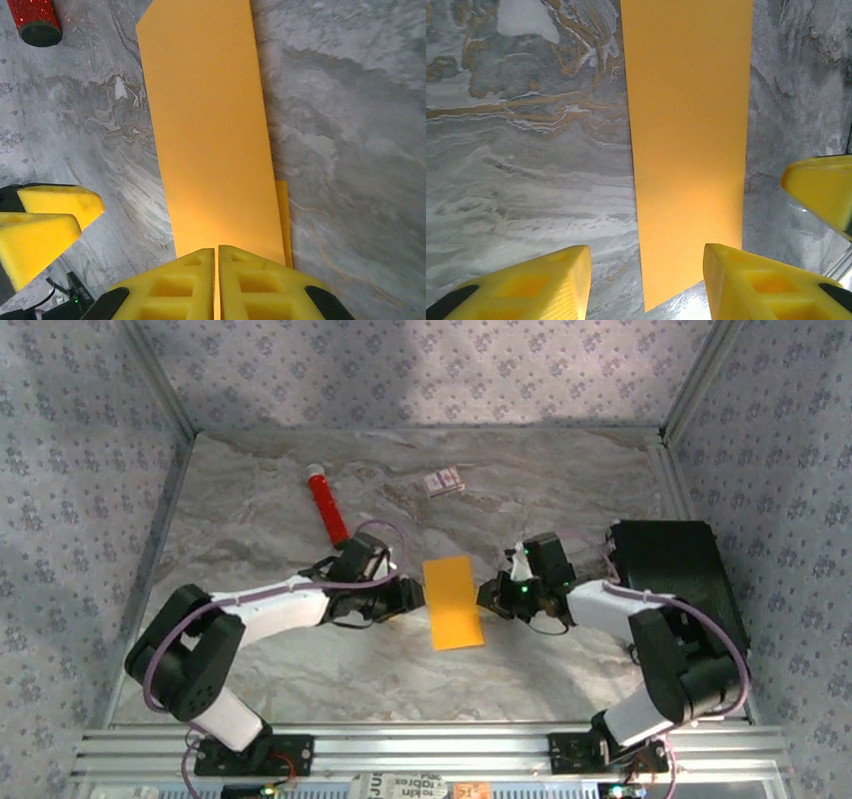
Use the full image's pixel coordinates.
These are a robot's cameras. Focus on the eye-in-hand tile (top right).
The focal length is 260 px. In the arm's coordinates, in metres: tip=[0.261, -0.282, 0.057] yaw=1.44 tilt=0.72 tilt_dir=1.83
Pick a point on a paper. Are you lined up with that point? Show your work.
Paper: at (689, 153)
Where the gripper would land if lowered vertically: (589, 220)
Error right in the picture ~ 0.068 m
Error up in the picture ~ 0.024 m
Picture right, in the arm's axes = (cos(yaw), sin(yaw)) = (cos(1.44), sin(1.44)) = (0.130, 0.991)
Picture up, in the arm's axes = (-sin(yaw), cos(yaw)) = (-0.991, 0.130)
Move = error right * picture right + error up * picture up = 0.068 * (0.130, 0.991) + 0.024 * (-0.991, 0.130) = (-0.015, 0.071) m
Target = tip + move = (0.261, -0.282) + (-0.015, 0.071) = (0.246, -0.211) m
Length of the move = sqrt((-0.015)**2 + 0.071**2) = 0.073 m
Lined up (within 0.02 m)? 0.073 >= 0.02, so no
